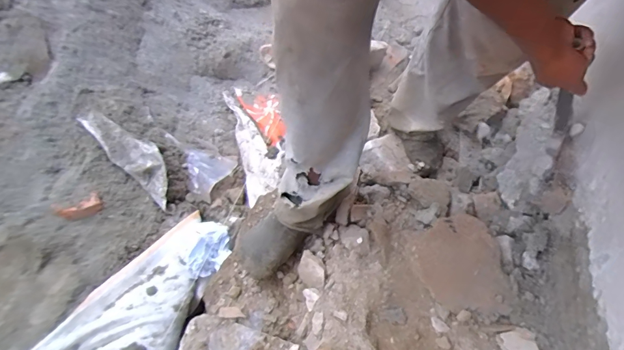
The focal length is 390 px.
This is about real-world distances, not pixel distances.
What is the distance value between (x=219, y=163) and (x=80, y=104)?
1.061 feet

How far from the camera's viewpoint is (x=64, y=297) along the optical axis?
0.673 m

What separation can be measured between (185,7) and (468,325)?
39.55 inches

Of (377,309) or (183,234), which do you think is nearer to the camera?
(377,309)

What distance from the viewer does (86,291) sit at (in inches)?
27.05

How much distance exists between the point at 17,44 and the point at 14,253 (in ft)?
1.626

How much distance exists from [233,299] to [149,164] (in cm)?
36.0

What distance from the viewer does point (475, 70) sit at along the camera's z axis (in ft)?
2.413

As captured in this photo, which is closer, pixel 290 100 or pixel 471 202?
pixel 290 100

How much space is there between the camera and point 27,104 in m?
0.863

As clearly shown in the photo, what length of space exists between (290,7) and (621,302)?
0.537 meters

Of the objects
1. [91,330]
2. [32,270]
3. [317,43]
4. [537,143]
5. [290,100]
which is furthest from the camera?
[537,143]

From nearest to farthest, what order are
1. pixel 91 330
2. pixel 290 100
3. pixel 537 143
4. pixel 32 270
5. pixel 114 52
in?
pixel 290 100 → pixel 91 330 → pixel 32 270 → pixel 537 143 → pixel 114 52

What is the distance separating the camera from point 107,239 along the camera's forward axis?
0.775 meters

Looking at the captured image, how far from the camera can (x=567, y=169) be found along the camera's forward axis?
27.82 inches

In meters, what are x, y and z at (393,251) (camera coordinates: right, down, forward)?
(0.154, 0.144, 0.728)

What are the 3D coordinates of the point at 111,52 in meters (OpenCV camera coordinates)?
(-0.471, -0.289, 0.910)

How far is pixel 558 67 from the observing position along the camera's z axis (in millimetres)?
507

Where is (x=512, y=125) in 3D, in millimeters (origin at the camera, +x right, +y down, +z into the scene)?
(515, -128, 995)

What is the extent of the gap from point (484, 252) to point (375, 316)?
0.730ft

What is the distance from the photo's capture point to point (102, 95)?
0.869 m

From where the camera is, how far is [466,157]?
38.83 inches

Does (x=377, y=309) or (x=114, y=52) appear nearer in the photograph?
(x=377, y=309)
